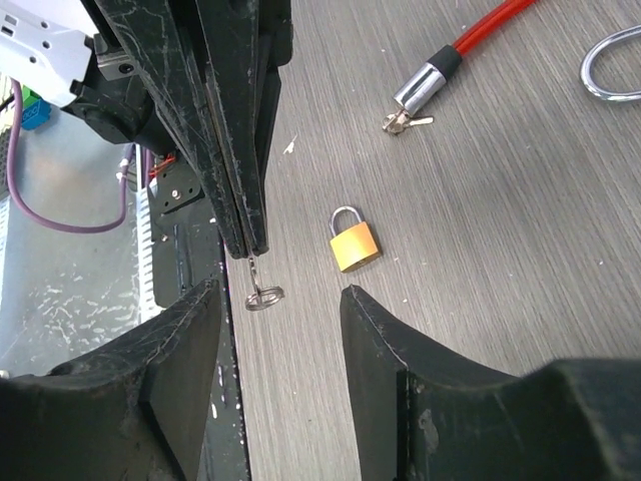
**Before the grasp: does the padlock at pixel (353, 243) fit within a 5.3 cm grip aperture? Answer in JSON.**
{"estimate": true}

